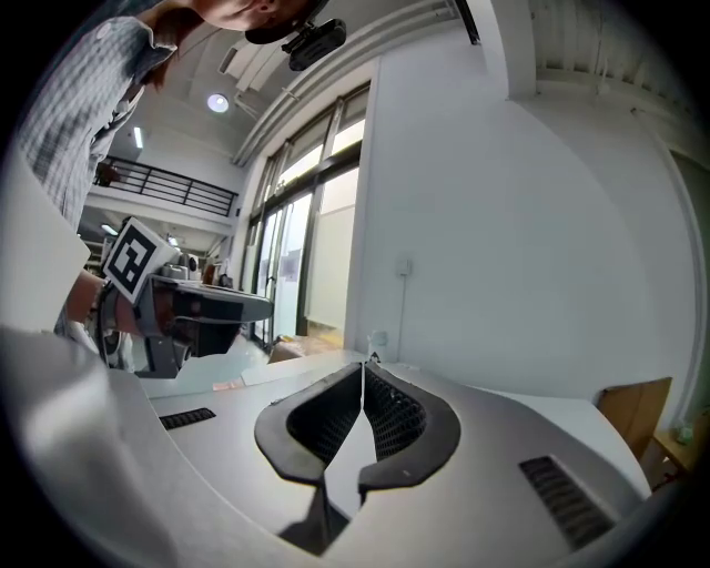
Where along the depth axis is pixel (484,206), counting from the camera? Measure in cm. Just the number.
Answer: 64.7
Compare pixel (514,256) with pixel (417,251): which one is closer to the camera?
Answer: pixel (514,256)
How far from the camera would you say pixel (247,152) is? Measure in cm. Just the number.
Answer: 364.4
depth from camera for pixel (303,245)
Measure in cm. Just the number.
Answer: 190.6
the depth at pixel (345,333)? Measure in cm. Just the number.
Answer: 102.6
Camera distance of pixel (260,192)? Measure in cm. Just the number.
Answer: 359.5
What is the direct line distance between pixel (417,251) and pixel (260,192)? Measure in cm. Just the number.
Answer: 448.8
